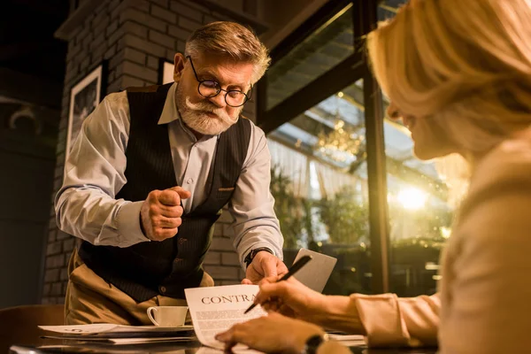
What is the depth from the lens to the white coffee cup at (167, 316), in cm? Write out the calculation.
Edges: (146, 312), (187, 312)
True size parallel to the image plane ≈ 9.1 cm
Size in pixels = 187 − 146 = 41 px
Focal length ≈ 490 px
Distance from the camera = focal length × true size / size in pixels = 490 × 9.1 / 41 = 108.8 cm
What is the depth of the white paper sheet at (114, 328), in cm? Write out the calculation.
Edges: (40, 329), (192, 329)
True size parallel to the image plane ≈ 27.3 cm
Size in pixels = 192 − 40 = 152 px
Distance from the camera = focal length × true size / size in pixels = 490 × 27.3 / 152 = 88.0 cm
